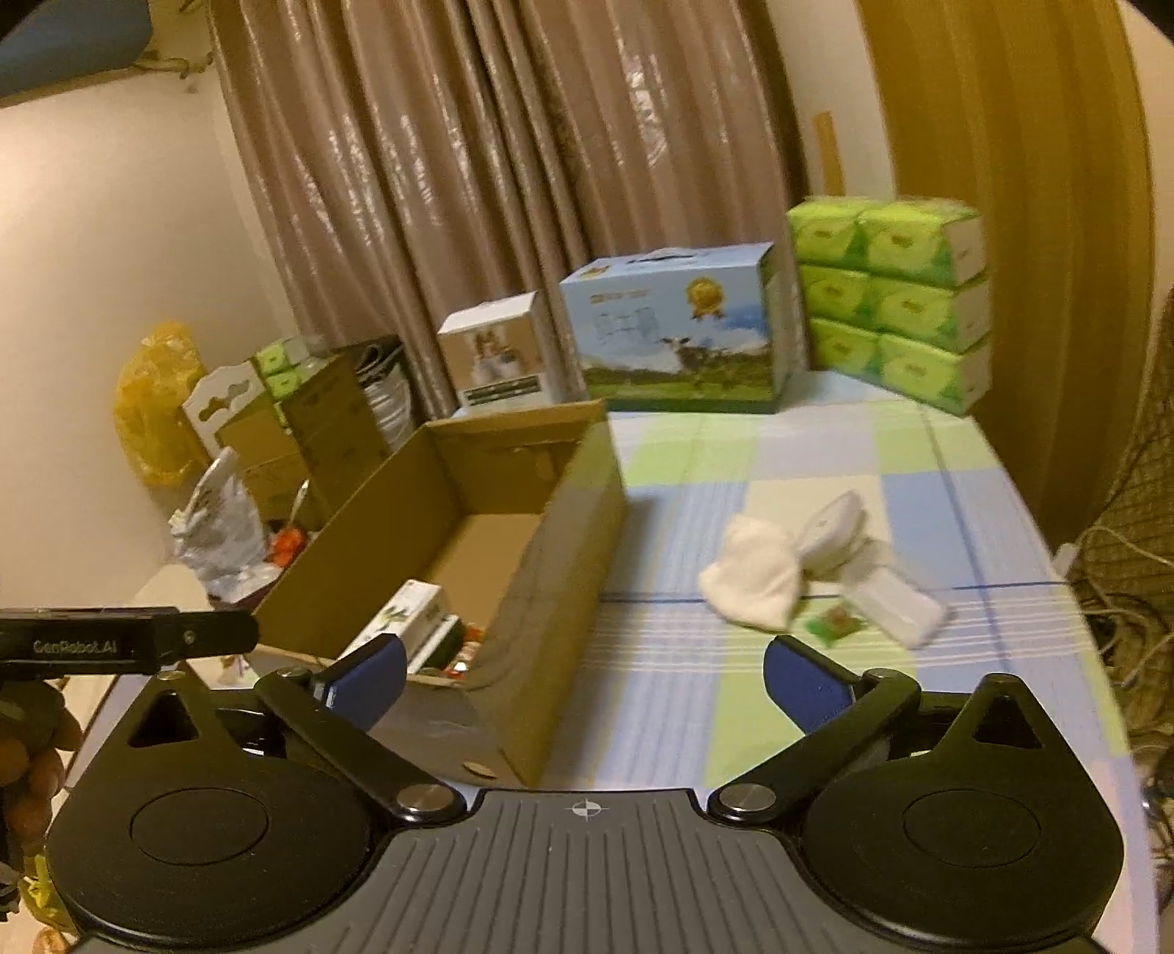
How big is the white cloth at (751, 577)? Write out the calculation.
Actual span: about 8.5 cm
Edge pixels: (735, 622), (771, 523)
Apparent span = sqrt((771 - 735)^2 + (622 - 523)^2) = 105 px
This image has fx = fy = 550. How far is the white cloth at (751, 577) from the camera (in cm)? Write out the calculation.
Distance from the camera = focal length * actual span / apparent span = 550 * 8.5 / 105 = 44.5 cm
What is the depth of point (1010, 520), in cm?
40.9
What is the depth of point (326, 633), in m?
0.432
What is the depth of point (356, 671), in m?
0.097
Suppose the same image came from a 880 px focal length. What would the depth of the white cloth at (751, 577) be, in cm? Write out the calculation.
Distance from the camera = focal length * actual span / apparent span = 880 * 8.5 / 105 = 71.2 cm
